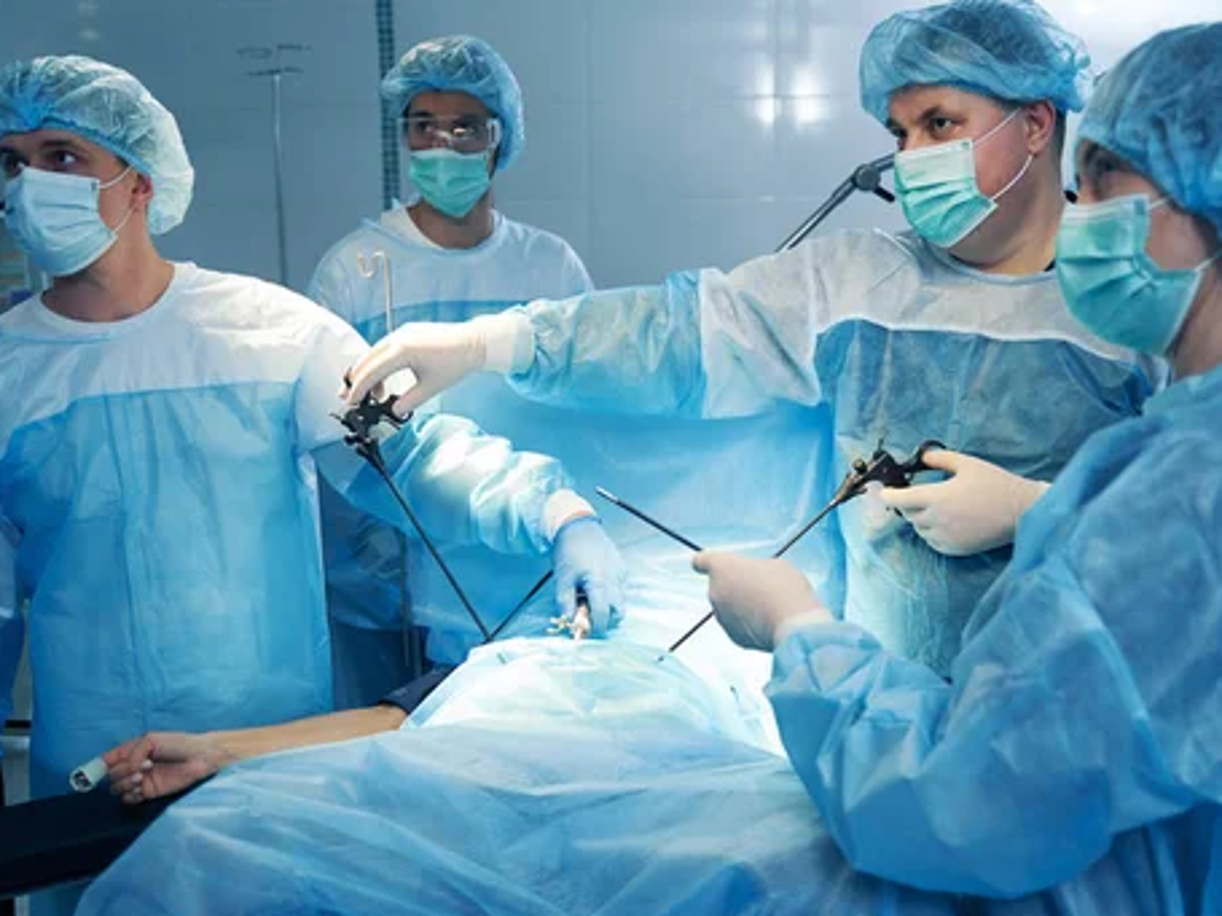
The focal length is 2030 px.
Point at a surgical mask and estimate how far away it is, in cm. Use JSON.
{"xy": [1123, 275], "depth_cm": 160.3}
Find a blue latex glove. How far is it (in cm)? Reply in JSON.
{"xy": [589, 570], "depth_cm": 220.4}
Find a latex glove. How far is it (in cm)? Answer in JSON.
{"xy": [965, 503], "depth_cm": 195.6}
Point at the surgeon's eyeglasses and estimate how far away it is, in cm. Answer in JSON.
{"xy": [452, 132], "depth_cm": 281.0}
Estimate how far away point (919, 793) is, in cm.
148.9
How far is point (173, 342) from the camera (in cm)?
217.2
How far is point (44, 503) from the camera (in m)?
2.117
